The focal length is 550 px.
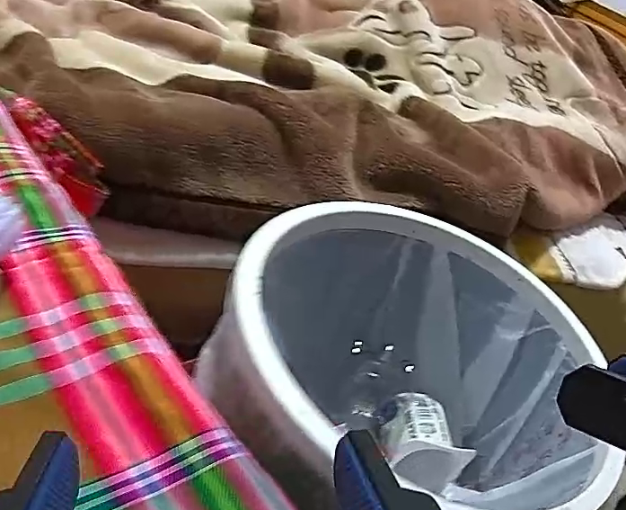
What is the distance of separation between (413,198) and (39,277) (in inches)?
18.09

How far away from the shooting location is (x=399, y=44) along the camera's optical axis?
0.905m

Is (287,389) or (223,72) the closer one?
(287,389)

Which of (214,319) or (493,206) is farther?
(493,206)

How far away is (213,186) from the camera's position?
1.727 ft

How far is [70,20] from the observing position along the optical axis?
70.5 cm

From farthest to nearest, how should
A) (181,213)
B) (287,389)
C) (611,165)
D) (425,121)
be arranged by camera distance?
(611,165) → (425,121) → (181,213) → (287,389)

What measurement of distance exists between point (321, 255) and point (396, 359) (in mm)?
91

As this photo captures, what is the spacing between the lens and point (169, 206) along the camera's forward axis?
50.8 cm

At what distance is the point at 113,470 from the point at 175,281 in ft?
1.194

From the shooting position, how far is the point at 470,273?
389 millimetres

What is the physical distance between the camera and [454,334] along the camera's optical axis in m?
0.404

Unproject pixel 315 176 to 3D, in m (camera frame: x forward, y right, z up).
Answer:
(0.562, 0.004, 0.079)

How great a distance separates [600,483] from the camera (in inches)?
9.04

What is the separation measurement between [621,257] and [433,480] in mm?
679

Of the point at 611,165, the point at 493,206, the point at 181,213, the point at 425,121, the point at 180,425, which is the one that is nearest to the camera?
the point at 180,425

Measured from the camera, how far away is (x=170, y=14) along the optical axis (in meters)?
0.820

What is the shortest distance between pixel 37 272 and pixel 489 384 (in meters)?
0.316

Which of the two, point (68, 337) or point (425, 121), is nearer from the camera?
point (68, 337)

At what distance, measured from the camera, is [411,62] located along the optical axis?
90.0 cm

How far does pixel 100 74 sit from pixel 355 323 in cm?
42.1

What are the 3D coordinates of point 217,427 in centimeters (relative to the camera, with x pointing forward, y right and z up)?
(19.7, -3.4, -6.4)

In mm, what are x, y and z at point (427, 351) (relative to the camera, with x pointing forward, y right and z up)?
(410, 89, -71)
